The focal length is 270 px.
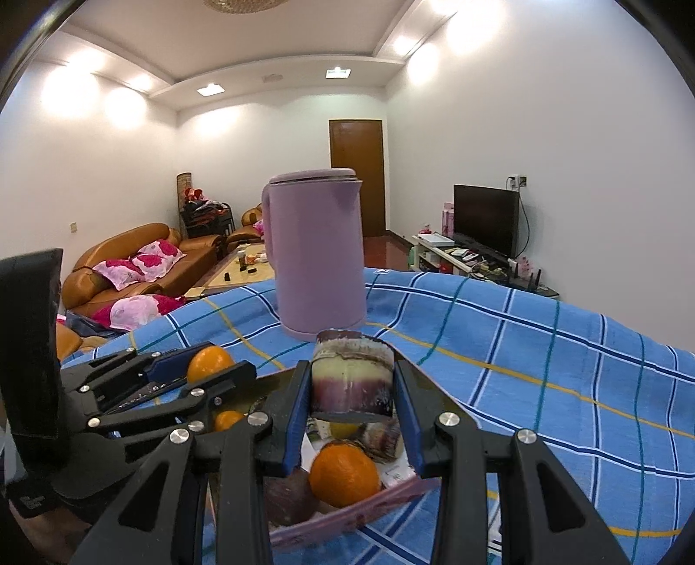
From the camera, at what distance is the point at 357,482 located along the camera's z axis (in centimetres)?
13.2

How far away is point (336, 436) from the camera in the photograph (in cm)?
21.2

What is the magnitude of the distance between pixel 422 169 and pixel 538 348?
3.06 m

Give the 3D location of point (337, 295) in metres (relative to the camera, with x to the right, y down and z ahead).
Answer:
(-0.018, -0.005, 0.355)

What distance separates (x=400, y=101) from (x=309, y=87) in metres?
1.55

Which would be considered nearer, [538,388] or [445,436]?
[445,436]

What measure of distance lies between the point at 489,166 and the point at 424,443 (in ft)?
7.19

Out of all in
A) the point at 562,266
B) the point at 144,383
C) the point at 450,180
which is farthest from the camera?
the point at 450,180

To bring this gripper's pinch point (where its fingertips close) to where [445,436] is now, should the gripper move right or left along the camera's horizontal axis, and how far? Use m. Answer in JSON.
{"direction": "right", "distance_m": 0.028}

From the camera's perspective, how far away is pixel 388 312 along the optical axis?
0.42 m

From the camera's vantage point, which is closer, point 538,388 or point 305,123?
point 538,388

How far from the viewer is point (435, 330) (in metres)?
0.36

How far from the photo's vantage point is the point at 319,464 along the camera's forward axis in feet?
0.48

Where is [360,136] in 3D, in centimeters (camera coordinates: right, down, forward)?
(16.5, -266.1, 377.9)

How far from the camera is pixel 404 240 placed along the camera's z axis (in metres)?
3.79

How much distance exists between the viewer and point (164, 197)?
3138mm

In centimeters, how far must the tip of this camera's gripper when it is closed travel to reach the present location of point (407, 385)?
3.9

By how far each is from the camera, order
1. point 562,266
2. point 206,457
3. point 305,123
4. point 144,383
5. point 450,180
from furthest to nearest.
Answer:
1. point 305,123
2. point 450,180
3. point 562,266
4. point 144,383
5. point 206,457

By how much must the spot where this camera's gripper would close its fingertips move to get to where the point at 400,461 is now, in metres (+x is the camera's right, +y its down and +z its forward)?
(0.040, 0.098, 0.060)

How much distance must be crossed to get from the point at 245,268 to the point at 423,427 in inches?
72.66

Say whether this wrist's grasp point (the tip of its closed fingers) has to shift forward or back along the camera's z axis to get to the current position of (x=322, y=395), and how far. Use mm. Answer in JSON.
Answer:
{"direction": "back", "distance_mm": 31}

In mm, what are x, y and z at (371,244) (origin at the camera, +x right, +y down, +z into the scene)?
(308, -821, 3944)

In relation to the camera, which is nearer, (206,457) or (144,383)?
(206,457)

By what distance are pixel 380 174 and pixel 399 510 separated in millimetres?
4526

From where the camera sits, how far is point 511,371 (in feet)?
0.88

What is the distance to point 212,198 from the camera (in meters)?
3.73

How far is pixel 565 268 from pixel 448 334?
1382 mm
